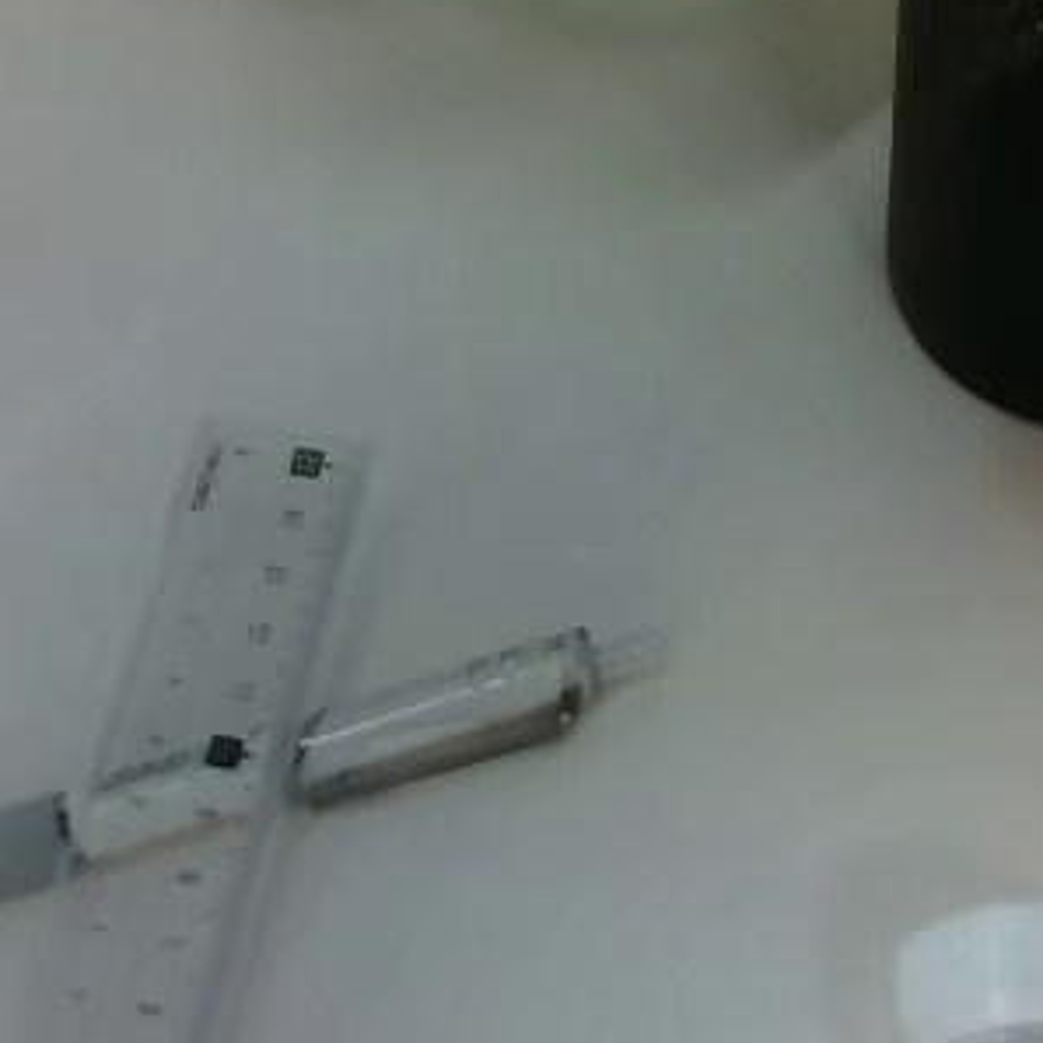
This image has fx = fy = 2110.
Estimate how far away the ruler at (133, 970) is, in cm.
32.4
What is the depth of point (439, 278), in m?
0.378
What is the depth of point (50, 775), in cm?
33.7
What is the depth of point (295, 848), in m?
0.327
